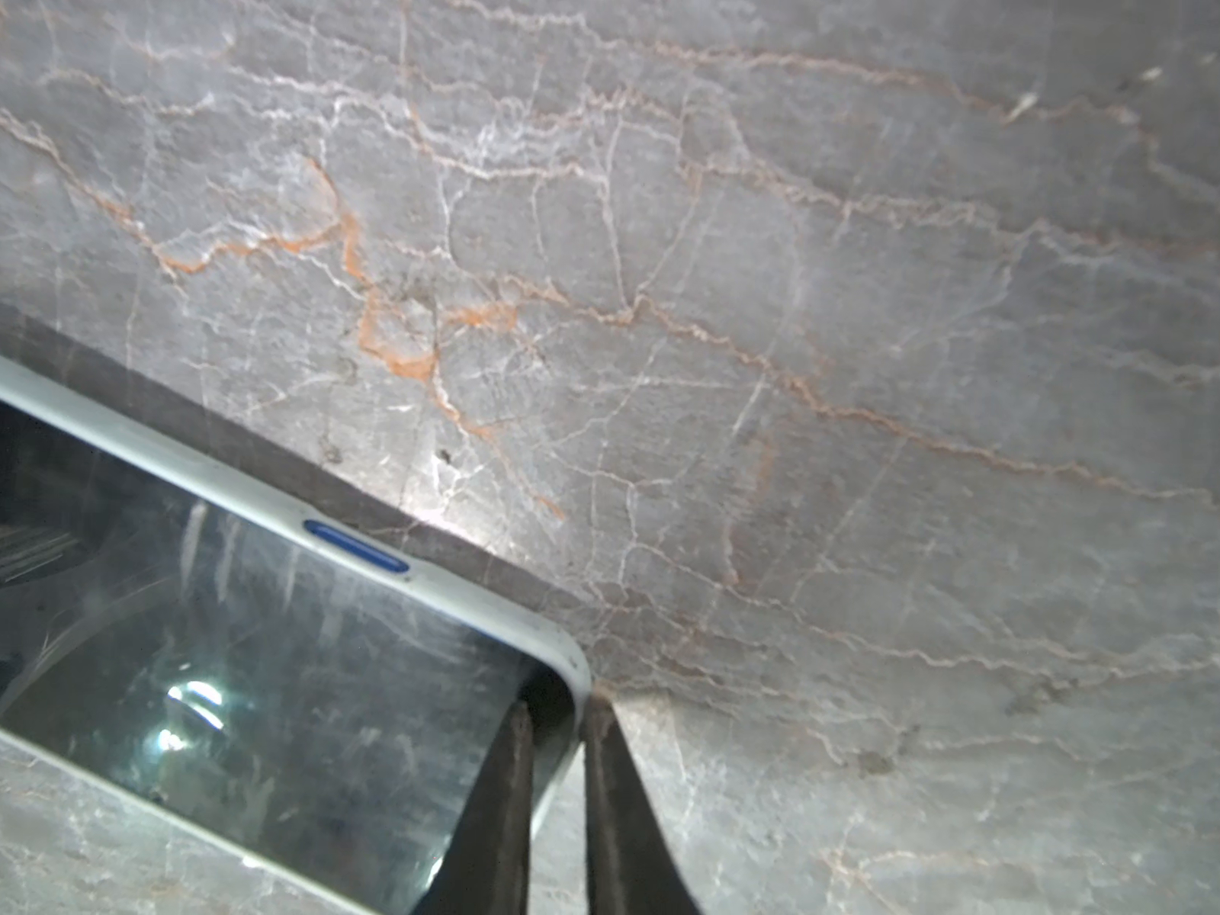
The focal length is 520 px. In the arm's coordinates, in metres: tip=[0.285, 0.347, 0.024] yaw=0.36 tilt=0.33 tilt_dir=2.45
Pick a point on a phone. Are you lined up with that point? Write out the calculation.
Phone: pixel (101, 595)
Spot straight below the gripper: (551, 723)
Gap right in the image ≈ -0.090 m
Gap up in the image ≈ 0.019 m
Image right, in the arm's axes = (cos(yaw), sin(yaw)) = (cos(0.36), sin(0.36)) = (0.936, 0.352)
Image up, in the arm's axes = (-sin(yaw), cos(yaw)) = (-0.352, 0.936)
Move = gap right * image right + gap up * image up = -0.090 * (0.936, 0.352) + 0.019 * (-0.352, 0.936) = (-0.091, -0.014) m
New position = tip + move = (0.285, 0.347) + (-0.091, -0.014) = (0.194, 0.333) m
Distance to move = sqrt((-0.091)^2 + (-0.014)^2) = 0.092 m
Lined up (within 0.02 m)? 0.092 >= 0.02, so no
